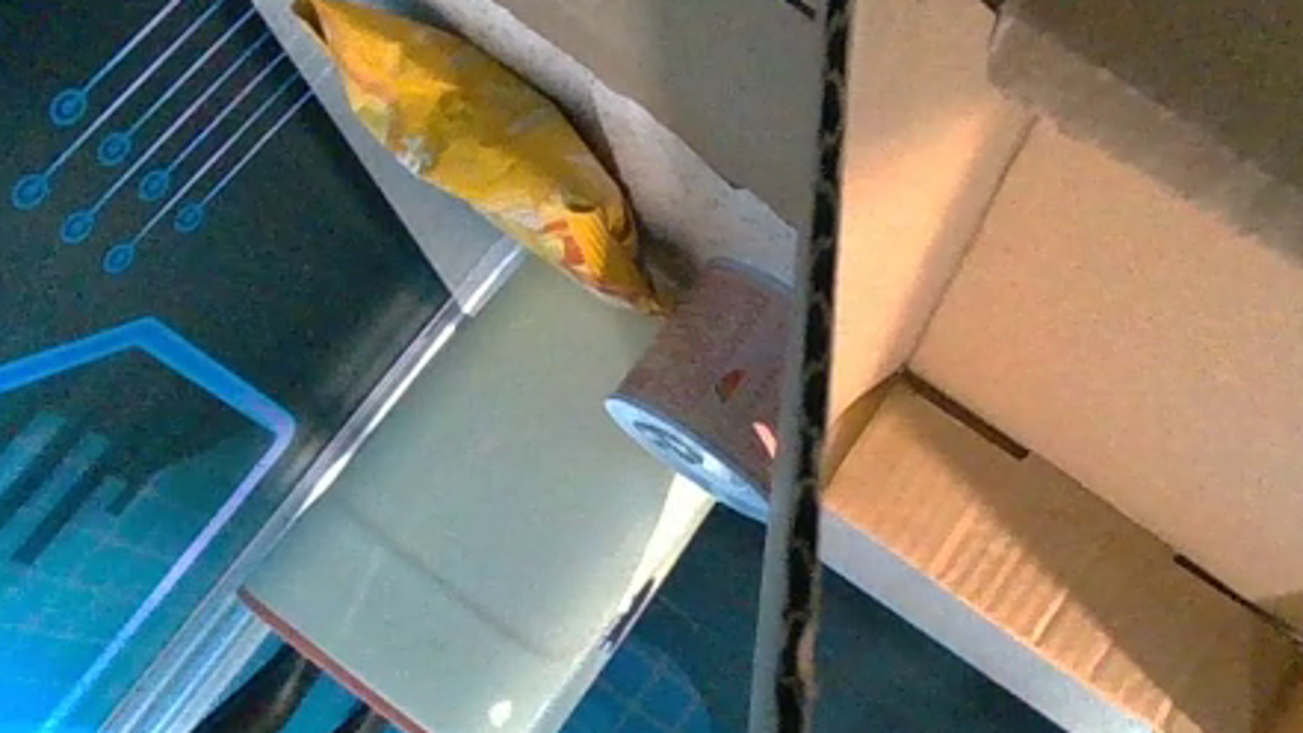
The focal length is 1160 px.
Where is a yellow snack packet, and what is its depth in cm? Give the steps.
Location: (444, 107)
Endpoints: (292, 8), (636, 238)
Size in the image = √((636 − 292)² + (238 − 8)²) = 414 px
Physical size ≈ 13.1 cm
Depth = focal length × physical size ÷ size in the image = 1160 × 13.1 ÷ 414 = 36.7 cm
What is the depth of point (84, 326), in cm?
58.9
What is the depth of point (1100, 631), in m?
0.358
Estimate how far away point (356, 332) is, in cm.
82.7
